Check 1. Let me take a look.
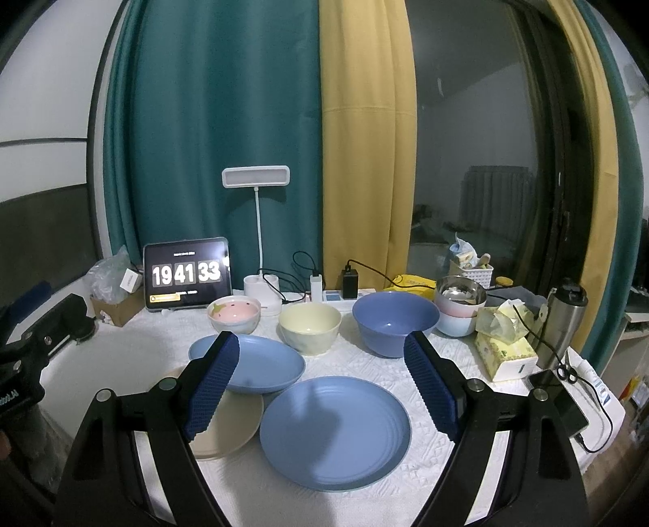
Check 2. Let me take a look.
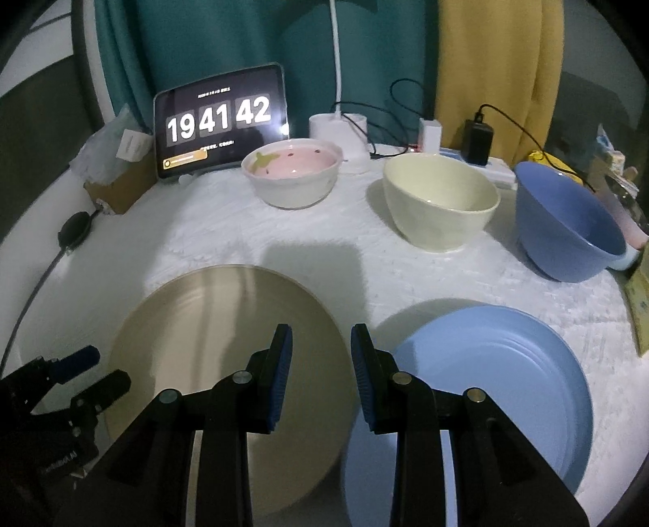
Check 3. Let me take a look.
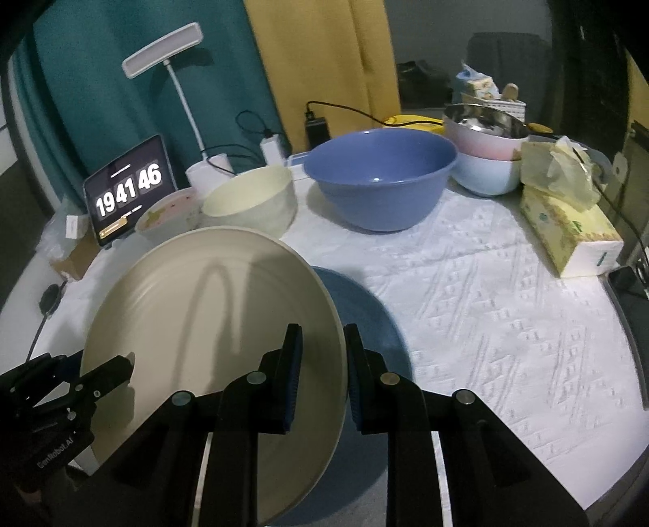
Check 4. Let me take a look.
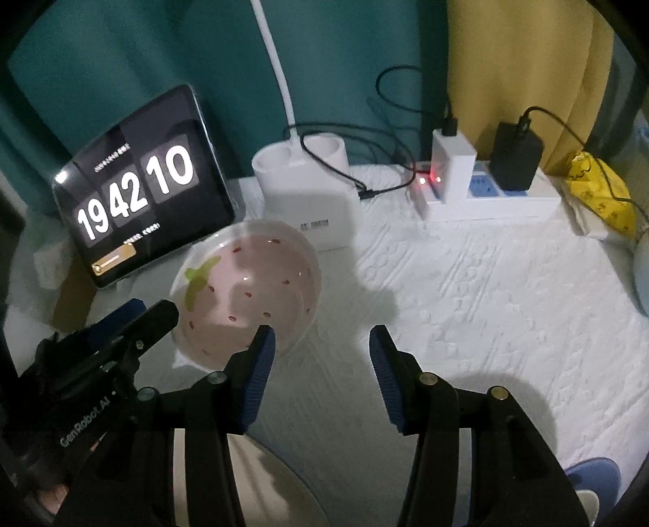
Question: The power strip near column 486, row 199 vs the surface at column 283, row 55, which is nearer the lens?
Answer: the surface at column 283, row 55

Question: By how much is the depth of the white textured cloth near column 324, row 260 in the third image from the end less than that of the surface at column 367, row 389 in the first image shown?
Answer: 103 millimetres

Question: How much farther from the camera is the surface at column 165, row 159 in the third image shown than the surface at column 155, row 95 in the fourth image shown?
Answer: 213 millimetres

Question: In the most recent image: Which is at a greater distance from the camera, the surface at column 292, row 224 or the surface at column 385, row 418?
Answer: the surface at column 292, row 224

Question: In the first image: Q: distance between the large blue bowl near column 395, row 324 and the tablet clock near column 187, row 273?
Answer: 527 millimetres

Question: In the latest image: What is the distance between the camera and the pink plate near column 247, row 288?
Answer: 219 millimetres

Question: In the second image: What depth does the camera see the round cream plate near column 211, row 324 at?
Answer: 188 millimetres

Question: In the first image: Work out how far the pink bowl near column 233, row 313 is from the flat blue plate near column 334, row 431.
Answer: 365 millimetres

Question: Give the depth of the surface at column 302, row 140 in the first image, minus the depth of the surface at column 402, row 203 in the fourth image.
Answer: 329 millimetres

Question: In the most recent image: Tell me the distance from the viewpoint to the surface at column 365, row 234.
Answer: 238 millimetres

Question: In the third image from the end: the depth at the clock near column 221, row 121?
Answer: 347 millimetres

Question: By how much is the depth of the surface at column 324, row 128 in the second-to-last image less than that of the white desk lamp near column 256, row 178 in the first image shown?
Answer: 158 millimetres

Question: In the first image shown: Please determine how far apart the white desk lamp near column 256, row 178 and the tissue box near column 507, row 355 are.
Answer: 616 millimetres

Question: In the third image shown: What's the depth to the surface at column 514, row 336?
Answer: 147 millimetres

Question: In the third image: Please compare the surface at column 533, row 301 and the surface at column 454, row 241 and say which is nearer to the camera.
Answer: the surface at column 533, row 301

